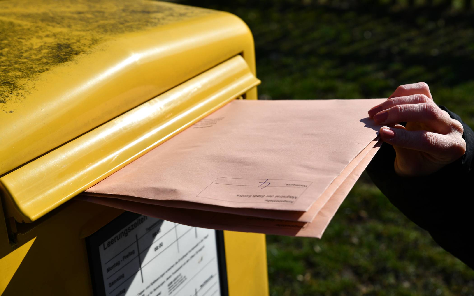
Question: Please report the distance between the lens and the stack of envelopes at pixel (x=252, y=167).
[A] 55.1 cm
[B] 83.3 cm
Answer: [A]

